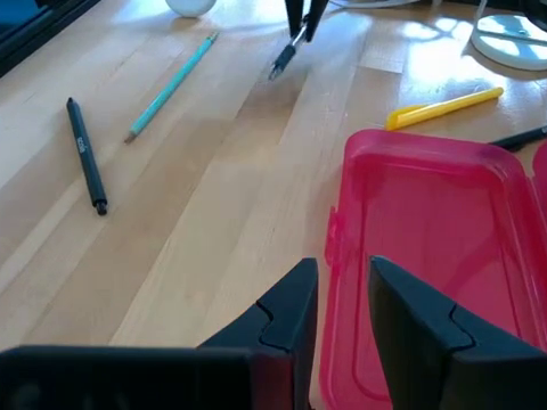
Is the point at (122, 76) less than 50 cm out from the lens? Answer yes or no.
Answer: yes
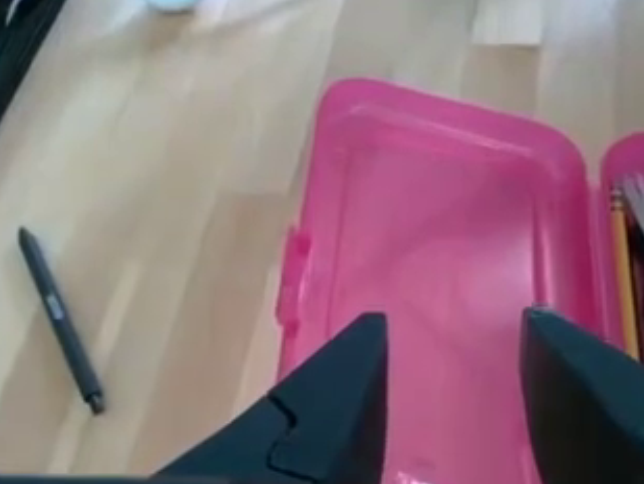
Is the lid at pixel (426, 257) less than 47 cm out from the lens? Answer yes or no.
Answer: yes
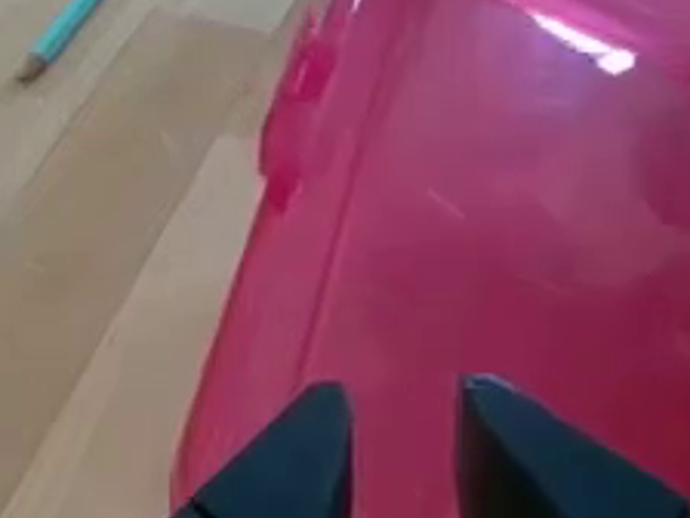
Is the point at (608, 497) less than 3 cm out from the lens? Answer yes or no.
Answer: no
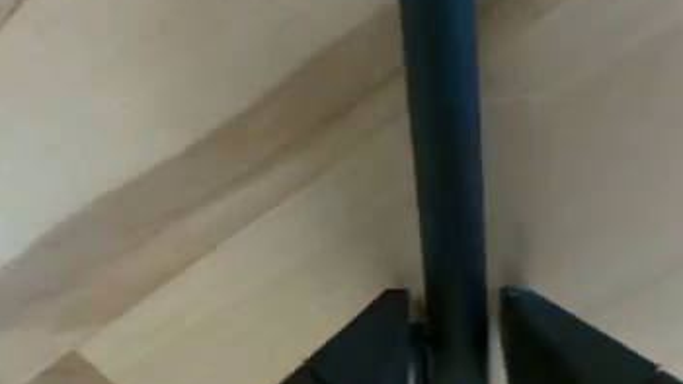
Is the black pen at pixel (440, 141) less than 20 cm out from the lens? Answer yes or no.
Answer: yes
